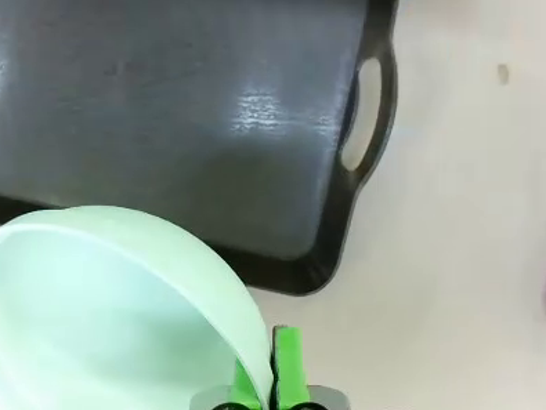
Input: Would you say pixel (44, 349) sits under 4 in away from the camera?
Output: Nope
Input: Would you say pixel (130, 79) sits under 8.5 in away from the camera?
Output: Nope
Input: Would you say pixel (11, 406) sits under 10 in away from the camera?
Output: Yep
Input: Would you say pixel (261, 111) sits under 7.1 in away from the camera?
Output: Nope
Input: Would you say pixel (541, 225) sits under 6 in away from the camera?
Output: Nope
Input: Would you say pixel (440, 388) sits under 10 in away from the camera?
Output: Nope
